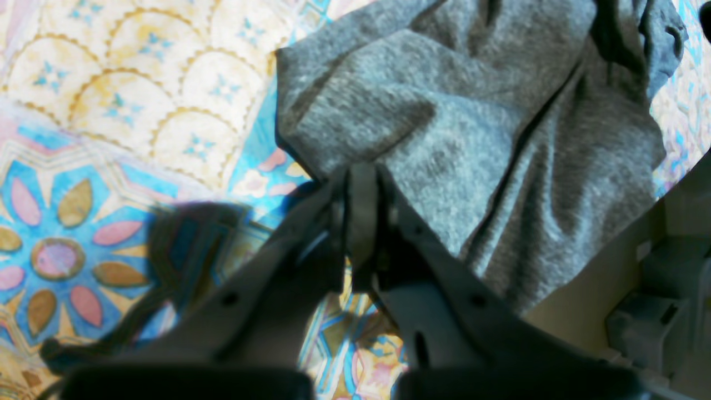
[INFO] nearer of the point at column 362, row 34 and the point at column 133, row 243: The point at column 133, row 243.
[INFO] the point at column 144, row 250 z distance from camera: 12 cm.
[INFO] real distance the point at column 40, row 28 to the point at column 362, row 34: 13 cm.
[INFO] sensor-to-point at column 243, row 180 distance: 14 cm.
